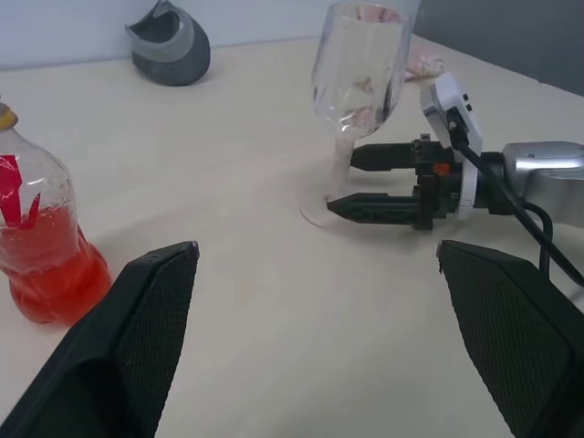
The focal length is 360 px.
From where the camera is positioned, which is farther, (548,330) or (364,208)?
(364,208)

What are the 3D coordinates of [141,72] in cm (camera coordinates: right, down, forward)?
(-23.0, -23.0, 55.0)

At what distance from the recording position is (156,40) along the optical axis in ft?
1.692

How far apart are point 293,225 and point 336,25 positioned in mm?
168

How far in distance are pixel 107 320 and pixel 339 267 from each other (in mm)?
248

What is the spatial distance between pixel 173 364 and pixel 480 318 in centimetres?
7.2

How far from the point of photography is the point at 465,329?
8.9 cm

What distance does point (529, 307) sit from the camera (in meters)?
0.066

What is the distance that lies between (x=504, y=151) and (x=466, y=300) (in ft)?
0.814

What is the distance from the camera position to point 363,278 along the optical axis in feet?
0.957

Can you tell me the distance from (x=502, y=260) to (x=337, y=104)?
20.5cm

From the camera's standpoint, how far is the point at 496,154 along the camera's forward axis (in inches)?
11.24

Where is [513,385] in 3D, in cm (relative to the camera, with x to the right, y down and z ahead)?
(4.4, 3.3, 7.1)

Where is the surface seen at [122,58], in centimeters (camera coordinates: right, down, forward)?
(-27.7, -26.8, 58.6)

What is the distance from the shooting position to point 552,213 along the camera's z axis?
272 mm

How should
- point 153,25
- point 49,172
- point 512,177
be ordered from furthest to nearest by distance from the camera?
point 153,25, point 512,177, point 49,172

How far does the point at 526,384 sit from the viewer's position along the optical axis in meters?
0.067

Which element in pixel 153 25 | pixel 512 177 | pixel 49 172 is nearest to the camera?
pixel 49 172

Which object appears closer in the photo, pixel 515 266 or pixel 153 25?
pixel 515 266

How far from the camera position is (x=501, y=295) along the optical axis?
0.075 metres

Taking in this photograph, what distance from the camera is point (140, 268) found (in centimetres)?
7.7

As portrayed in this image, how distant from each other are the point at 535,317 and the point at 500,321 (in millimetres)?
10

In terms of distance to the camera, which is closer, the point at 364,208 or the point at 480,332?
the point at 480,332
